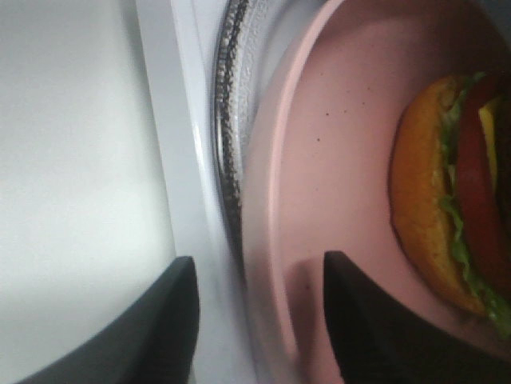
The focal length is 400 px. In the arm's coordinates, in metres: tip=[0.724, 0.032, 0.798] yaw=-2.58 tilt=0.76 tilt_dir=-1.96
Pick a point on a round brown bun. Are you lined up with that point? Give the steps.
Round brown bun: pixel (423, 226)
Going straight down, the gripper lands at: (239, 277)
Error right in the image: about 0.073 m
Error up in the image: about 0.014 m
Image right, in the arm's axes = (cos(yaw), sin(yaw)) = (cos(-2.58), sin(-2.58)) = (-0.846, -0.533)
Image up, in the arm's axes = (-sin(yaw), cos(yaw)) = (0.533, -0.846)
Move = error right * image right + error up * image up = 0.073 * (-0.846, -0.533) + 0.014 * (0.533, -0.846) = (-0.054, -0.051) m
New position = tip + move = (0.724, 0.032) + (-0.054, -0.051) = (0.670, -0.019) m
Length of the move = sqrt((-0.054)^2 + (-0.051)^2) = 0.074 m
Lined up (within 0.02 m)? 0.074 >= 0.02, so no
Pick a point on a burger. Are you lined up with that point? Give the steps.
Burger: pixel (449, 187)
Going straight down, the gripper lands at: (239, 277)
Error right in the image: about 0.075 m
Error up in the image: about 0.029 m
Image right, in the arm's axes = (cos(yaw), sin(yaw)) = (cos(-2.58), sin(-2.58)) = (-0.846, -0.533)
Image up, in the arm's axes = (-sin(yaw), cos(yaw)) = (0.533, -0.846)
Move = error right * image right + error up * image up = 0.075 * (-0.846, -0.533) + 0.029 * (0.533, -0.846) = (-0.048, -0.065) m
New position = tip + move = (0.724, 0.032) + (-0.048, -0.065) = (0.676, -0.033) m
Length of the move = sqrt((-0.048)^2 + (-0.065)^2) = 0.081 m
Lined up (within 0.02 m)? 0.081 >= 0.02, so no
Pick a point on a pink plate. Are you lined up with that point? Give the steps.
Pink plate: pixel (346, 79)
Going straight down, the gripper lands at: (239, 277)
Error right in the image: about 0.059 m
Error up in the image: about 0.075 m
Image right, in the arm's axes = (cos(yaw), sin(yaw)) = (cos(-2.58), sin(-2.58)) = (-0.846, -0.533)
Image up, in the arm's axes = (-sin(yaw), cos(yaw)) = (0.533, -0.846)
Move = error right * image right + error up * image up = 0.059 * (-0.846, -0.533) + 0.075 * (0.533, -0.846) = (-0.010, -0.095) m
New position = tip + move = (0.724, 0.032) + (-0.010, -0.095) = (0.714, -0.063) m
Length of the move = sqrt((-0.010)^2 + (-0.095)^2) = 0.096 m
Lined up (within 0.02 m)? 0.096 >= 0.02, so no
